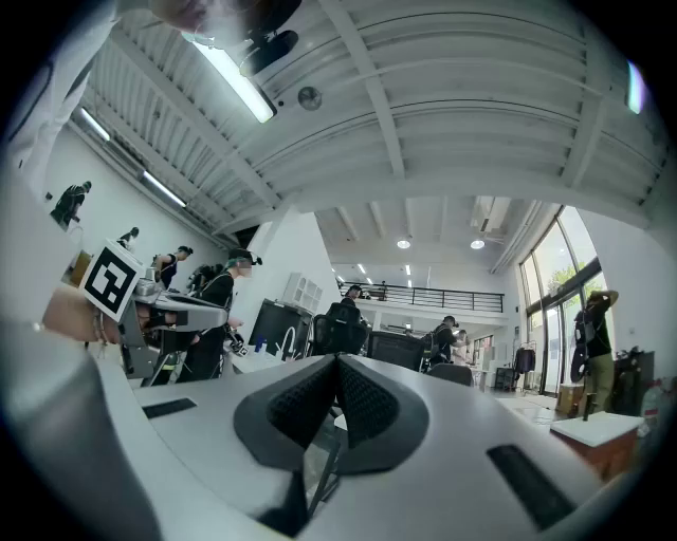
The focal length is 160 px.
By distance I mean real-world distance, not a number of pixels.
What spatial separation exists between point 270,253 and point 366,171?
1.46 metres

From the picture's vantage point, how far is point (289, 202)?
6.804 feet

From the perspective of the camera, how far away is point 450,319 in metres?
2.26

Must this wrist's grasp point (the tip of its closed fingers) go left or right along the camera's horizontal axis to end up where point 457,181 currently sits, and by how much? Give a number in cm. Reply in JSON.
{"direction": "right", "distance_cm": 110.7}

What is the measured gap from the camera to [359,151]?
4.612 ft

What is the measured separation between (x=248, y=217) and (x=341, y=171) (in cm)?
195.3

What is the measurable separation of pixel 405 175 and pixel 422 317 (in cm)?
568.7

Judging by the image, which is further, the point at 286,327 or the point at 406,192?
the point at 286,327

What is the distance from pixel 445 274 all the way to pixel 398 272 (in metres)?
2.01

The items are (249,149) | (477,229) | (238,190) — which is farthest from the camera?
(477,229)

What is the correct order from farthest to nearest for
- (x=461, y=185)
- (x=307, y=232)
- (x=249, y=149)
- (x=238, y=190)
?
(x=307, y=232)
(x=238, y=190)
(x=249, y=149)
(x=461, y=185)

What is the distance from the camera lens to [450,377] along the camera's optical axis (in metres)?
0.95

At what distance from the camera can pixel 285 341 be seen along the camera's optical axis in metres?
1.55

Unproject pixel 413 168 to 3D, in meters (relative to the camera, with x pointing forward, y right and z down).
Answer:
(1.351, 0.741, -1.055)

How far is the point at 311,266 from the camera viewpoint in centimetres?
362.1

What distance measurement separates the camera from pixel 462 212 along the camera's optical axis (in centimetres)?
431.5

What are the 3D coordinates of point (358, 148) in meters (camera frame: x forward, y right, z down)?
(1.378, 0.190, -1.276)

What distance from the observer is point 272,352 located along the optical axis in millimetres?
1513

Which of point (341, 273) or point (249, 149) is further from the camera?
point (341, 273)

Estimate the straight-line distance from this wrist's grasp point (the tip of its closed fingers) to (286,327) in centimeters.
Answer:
170.6

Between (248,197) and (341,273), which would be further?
(341,273)

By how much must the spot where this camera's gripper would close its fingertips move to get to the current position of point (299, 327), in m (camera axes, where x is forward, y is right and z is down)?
(1.545, -0.421, 0.534)

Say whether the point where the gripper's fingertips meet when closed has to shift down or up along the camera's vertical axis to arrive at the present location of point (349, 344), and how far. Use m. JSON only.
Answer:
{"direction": "down", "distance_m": 0.603}

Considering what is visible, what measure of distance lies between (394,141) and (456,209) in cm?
474.3

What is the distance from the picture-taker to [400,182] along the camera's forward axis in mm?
1415

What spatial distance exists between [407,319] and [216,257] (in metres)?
6.97

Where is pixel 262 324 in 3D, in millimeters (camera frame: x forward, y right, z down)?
(1644, -860, 584)
